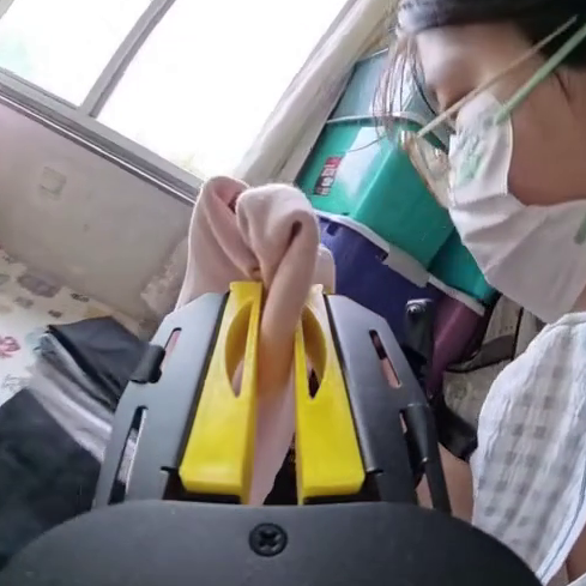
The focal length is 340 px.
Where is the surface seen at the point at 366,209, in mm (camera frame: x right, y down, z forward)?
(142, -160, 626)

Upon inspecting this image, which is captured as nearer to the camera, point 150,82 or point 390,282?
point 390,282

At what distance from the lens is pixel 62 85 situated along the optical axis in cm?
86.0

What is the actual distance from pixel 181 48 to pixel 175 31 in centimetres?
7.2

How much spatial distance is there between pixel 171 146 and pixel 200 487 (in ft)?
3.886

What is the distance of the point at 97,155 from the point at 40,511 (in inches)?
35.13

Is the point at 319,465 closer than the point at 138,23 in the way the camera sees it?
Yes

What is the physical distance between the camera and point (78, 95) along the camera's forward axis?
2.917 ft

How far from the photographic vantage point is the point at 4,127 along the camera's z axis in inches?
27.35

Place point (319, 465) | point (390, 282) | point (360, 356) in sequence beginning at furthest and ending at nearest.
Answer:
point (390, 282) > point (360, 356) > point (319, 465)

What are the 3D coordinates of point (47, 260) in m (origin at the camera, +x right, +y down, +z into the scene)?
(-0.765, -0.093, 0.875)

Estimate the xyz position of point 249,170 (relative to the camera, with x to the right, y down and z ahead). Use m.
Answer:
(-0.112, -0.321, 0.842)

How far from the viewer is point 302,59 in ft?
3.416

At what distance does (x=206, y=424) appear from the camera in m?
0.073

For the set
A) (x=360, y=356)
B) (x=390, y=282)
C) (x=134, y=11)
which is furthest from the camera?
(x=134, y=11)

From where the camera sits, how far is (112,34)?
84.8cm

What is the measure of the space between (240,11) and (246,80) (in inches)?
11.07

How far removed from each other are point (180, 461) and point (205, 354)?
0.032 meters

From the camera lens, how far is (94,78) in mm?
887

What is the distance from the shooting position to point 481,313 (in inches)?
28.43

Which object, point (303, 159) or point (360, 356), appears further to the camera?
point (303, 159)

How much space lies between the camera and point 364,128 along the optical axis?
0.705 meters

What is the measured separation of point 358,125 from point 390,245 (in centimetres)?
32.2
